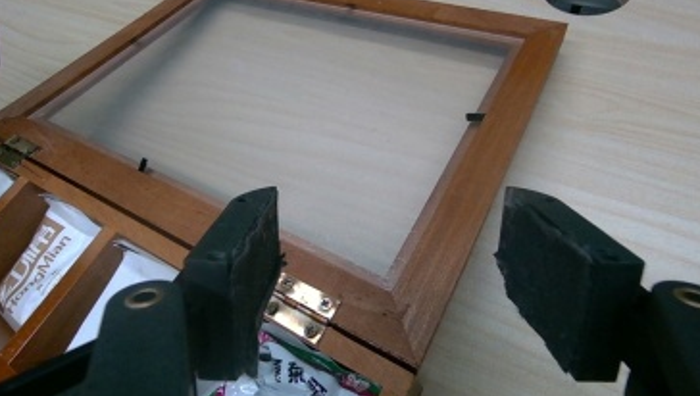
### Does the spot at (527, 120) appear deeper in the image than the hinge seen at (302, 308)? Return a boolean.
true

### How far is the spot at (110, 266) from me, looking through this camera? In centimetres, please. Leave out the unit.
16.8

### How far off is the hinge seen at (302, 308) from the spot at (372, 91)? In centimetres, please. Leave out the unit.
14.8

### Depth of the spot at (224, 239) from the viewer? In centimetres, please. Leave out the unit.
7.6

### How far is the spot at (372, 91) from me, looking through this camera? In centimetres, please. Leave out the unit.
24.2

### So how far away from us is the spot at (133, 266) in this picture? In centimetres, please. Leave out the unit.
16.5

